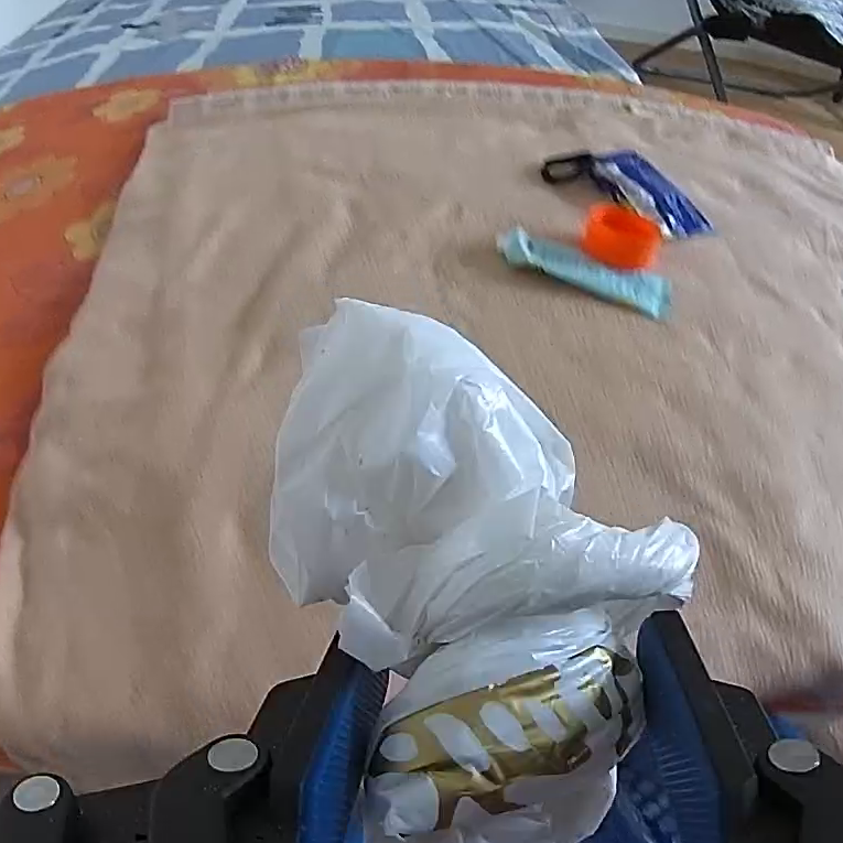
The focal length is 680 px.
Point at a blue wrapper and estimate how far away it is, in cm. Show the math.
Pixel: (644, 292)
Endpoints: (499, 239), (669, 301)
Size in pixels = sqrt((669 - 499)^2 + (301 - 239)^2) = 181 px
Real size ≈ 10.7 cm
Distance from the camera = focal length * real size / size in pixels = 680 * 10.7 / 181 = 40.2 cm
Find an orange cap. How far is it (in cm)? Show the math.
Pixel: (618, 237)
Endpoints: (584, 225), (657, 250)
Size in pixels = sqrt((657 - 584)^2 + (250 - 225)^2) = 77 px
Real size ≈ 4.6 cm
Distance from the camera = focal length * real size / size in pixels = 680 * 4.6 / 77 = 40.6 cm
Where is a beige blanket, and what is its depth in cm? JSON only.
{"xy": [141, 625], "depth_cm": 23.6}
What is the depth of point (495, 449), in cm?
10.0
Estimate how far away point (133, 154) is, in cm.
45.9
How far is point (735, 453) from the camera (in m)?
0.328
